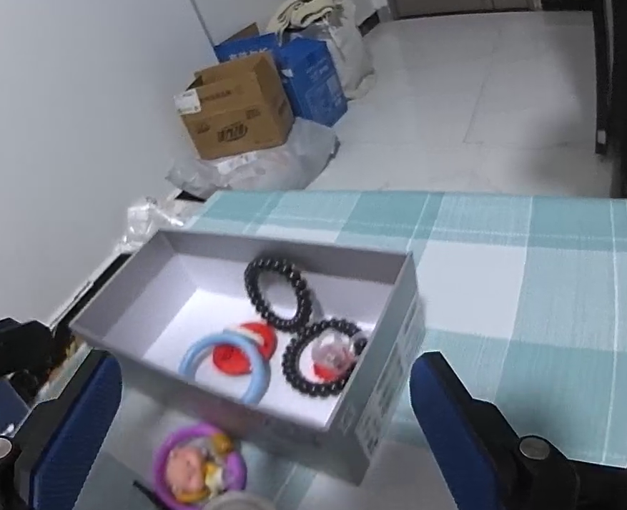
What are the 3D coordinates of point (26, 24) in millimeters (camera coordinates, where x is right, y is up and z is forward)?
(-655, 536, 761)

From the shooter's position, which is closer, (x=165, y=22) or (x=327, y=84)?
(x=165, y=22)

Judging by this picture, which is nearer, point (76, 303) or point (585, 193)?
point (585, 193)

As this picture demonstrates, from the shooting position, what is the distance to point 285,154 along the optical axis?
1.142 meters

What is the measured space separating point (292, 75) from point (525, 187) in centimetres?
72.7

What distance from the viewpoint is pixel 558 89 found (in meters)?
1.220

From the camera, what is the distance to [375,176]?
1.151m

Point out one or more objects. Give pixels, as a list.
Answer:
- purple ring (200, 468)

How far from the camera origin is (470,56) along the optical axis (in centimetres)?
159.7

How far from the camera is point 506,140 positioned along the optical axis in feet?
3.598

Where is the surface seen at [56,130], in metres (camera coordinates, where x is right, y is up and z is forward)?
(-0.609, 0.296, 0.891)

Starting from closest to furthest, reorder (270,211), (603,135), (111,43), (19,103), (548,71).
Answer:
(270,211) → (19,103) → (603,135) → (111,43) → (548,71)

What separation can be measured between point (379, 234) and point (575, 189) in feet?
2.593

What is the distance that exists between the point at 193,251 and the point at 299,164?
0.900m

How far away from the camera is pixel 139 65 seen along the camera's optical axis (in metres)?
1.062

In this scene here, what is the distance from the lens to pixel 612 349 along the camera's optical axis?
0.190m

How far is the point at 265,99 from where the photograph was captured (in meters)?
1.075

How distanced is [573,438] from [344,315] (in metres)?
0.149
